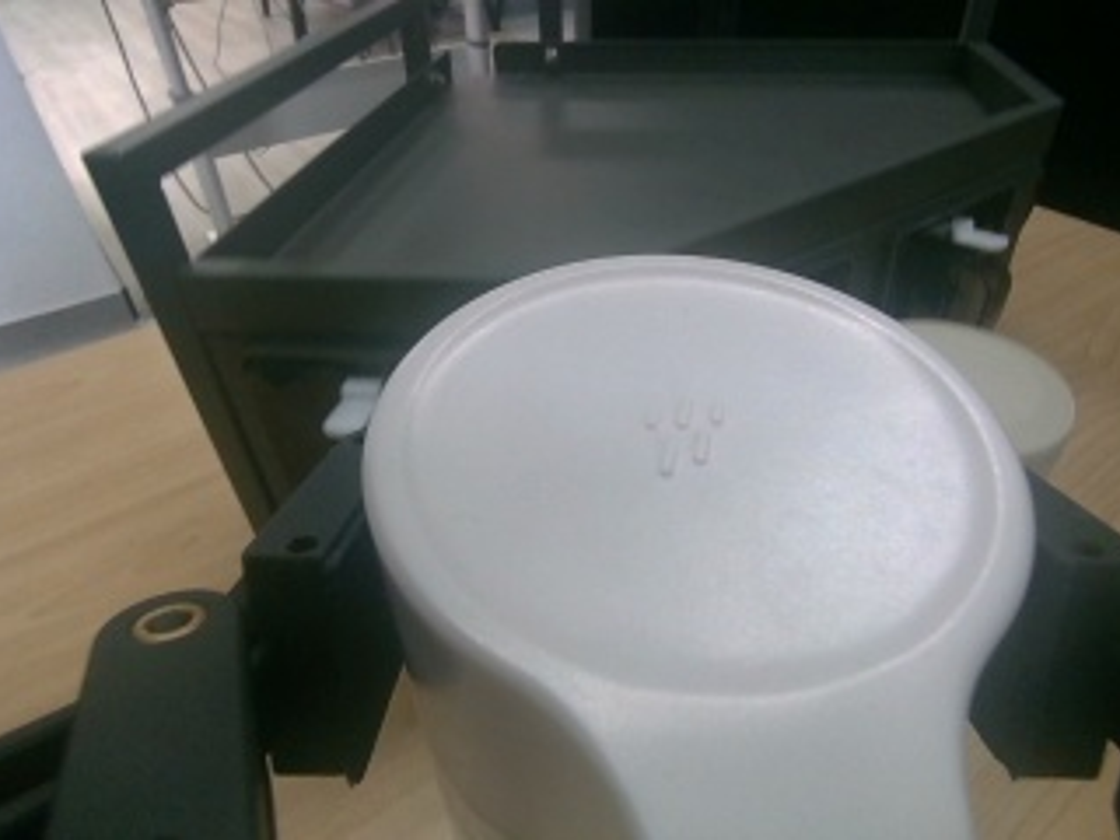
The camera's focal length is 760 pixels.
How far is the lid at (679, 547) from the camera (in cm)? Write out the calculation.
Physical size: about 5.8 cm
Edges: (376, 547), (1034, 547)
Size in pixels = 1034 - 376 = 658 px
Depth = focal length * physical size / size in pixels = 760 * 5.8 / 658 = 6.7 cm
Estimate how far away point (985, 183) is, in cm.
29.6
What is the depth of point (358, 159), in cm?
31.7
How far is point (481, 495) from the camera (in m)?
0.069
